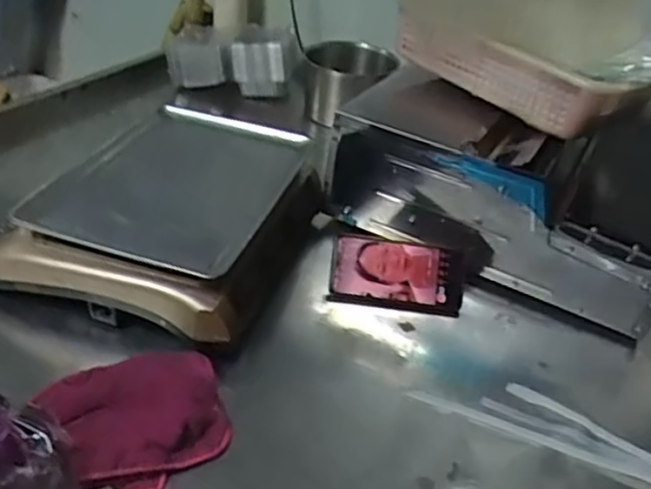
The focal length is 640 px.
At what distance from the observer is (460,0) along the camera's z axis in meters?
0.869

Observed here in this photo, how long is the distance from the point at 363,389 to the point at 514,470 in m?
0.160

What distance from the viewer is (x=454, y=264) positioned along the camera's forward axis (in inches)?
30.93

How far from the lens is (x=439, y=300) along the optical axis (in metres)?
0.777

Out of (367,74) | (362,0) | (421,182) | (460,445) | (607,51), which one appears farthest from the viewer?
(362,0)

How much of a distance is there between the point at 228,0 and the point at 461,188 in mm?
754

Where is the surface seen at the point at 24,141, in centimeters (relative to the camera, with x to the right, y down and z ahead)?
(-47.8, -16.4, 99.7)

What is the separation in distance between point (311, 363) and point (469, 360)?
189 mm

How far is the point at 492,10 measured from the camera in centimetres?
87.6

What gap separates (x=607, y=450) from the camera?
63.2cm

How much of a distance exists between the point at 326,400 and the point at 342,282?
170mm

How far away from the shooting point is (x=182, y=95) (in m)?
1.217

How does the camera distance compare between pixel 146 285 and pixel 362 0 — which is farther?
pixel 362 0

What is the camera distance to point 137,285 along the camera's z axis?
642 millimetres

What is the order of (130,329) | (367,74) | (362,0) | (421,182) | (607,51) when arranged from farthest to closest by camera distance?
(362,0), (367,74), (607,51), (421,182), (130,329)

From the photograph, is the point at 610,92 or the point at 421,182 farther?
the point at 421,182

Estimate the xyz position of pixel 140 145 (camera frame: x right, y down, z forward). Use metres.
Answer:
(-0.250, -0.133, 0.853)

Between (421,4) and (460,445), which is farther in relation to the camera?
(421,4)

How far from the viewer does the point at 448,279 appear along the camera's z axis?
30.81 inches

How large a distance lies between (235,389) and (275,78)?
730 millimetres

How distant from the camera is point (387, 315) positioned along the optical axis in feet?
2.495

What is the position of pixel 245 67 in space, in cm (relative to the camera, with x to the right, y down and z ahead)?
(-15.3, -33.9, 121.5)

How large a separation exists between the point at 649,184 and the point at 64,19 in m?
1.458
